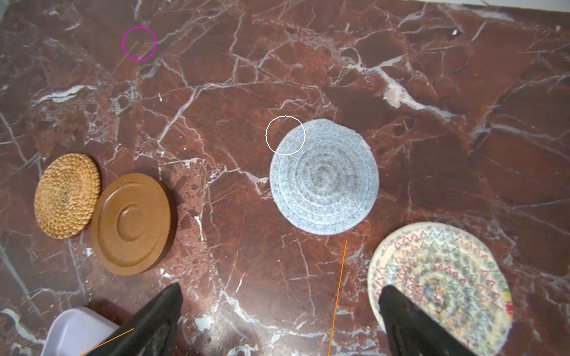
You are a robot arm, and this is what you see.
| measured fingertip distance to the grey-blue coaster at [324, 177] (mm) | 126 |
